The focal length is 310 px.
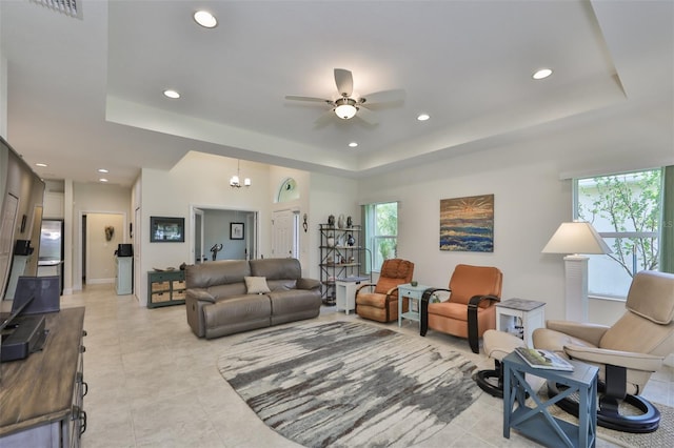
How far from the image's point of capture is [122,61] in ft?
9.19

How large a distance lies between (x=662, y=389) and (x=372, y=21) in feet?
13.1

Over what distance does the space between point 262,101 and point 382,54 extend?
5.18ft

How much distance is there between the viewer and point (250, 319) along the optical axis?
432cm

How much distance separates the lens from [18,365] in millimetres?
1255

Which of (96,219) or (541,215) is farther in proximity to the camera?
(96,219)

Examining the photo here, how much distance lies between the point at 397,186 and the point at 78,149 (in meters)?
5.30

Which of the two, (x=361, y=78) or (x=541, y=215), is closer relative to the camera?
(x=361, y=78)

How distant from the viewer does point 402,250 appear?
19.4 ft

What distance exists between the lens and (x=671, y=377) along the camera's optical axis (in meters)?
2.95

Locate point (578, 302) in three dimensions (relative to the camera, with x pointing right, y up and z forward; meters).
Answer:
(2.61, -0.85, 3.32)

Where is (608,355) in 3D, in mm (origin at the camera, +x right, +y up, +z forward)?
(1854, -904, 2102)

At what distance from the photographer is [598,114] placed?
3.38m

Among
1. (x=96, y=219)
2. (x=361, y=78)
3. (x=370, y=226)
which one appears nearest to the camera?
(x=361, y=78)

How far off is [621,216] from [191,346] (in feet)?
17.6

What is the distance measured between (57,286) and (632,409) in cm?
441

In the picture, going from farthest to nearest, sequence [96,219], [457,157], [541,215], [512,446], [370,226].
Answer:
[96,219]
[370,226]
[457,157]
[541,215]
[512,446]

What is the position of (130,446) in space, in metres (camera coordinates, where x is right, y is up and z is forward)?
(-1.35, -1.46, 2.01)

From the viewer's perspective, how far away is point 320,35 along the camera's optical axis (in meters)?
2.45

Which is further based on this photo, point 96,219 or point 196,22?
point 96,219

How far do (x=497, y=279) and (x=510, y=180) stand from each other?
1488 millimetres

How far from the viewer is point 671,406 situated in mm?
2439

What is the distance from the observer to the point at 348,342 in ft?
12.8
